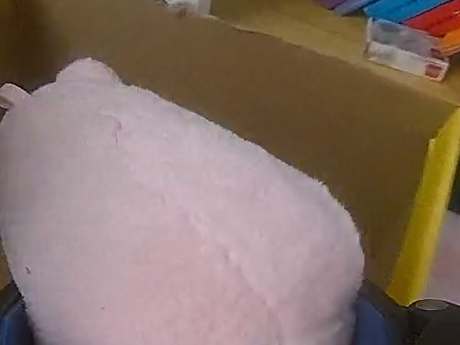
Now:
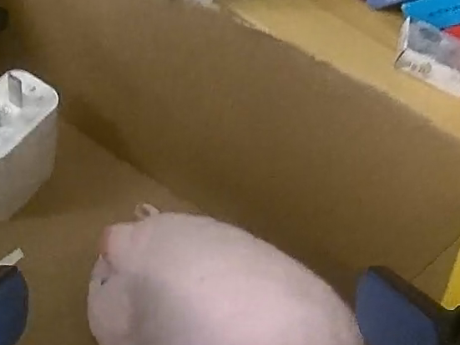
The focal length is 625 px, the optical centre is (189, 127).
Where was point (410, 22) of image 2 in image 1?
[372, 21]
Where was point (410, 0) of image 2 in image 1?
[370, 3]
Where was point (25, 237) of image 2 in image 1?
hidden
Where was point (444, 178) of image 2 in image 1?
[404, 120]
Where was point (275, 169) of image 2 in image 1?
[276, 139]
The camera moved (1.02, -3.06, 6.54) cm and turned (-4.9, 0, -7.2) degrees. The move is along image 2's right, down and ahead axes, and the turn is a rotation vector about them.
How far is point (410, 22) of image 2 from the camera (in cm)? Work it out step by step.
Same point in image 1: (372, 21)
Lens distortion: too large to triangulate
Depth by eye ≈ 32.2 cm
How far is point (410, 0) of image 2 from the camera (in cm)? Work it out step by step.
Same point in image 1: (370, 3)
Lens distortion: too large to triangulate
Depth by eye ≈ 33.0 cm
